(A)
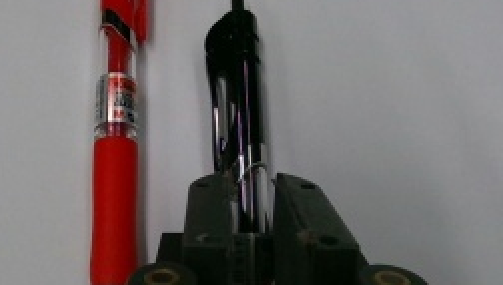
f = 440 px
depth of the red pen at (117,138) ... 4.4 in
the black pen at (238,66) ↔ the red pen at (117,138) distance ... 1.6 in
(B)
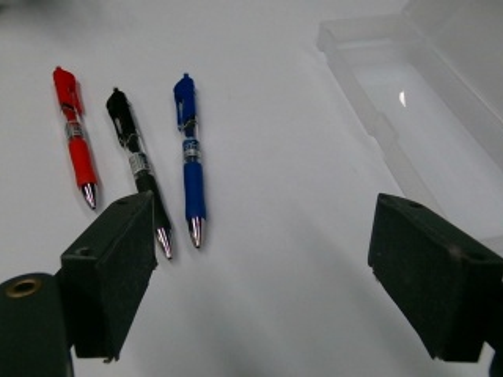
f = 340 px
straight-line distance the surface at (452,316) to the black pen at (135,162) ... 7.0 in
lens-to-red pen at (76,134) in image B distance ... 8.5 in
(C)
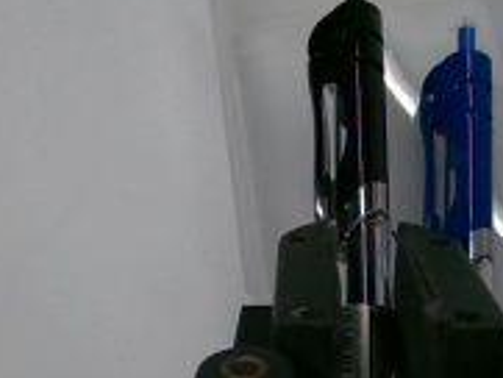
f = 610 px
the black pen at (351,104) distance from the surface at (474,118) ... 1.6 in
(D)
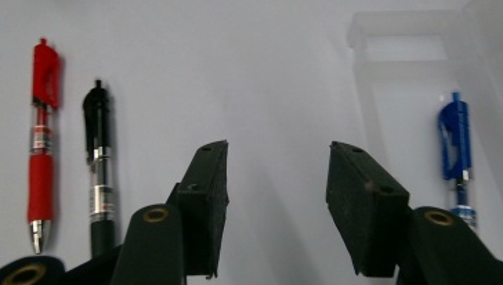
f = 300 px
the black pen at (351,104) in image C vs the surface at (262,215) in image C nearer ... the black pen at (351,104) in image C
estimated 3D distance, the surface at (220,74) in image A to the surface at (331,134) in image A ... 1.4 in
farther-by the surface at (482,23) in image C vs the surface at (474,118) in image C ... 0.8 in
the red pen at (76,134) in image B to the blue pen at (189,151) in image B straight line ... 3.1 in
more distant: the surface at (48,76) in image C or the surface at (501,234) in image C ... the surface at (48,76) in image C
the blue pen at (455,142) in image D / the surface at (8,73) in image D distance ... 11.6 in
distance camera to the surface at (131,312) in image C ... 5.4 in
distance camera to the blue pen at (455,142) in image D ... 6.8 in
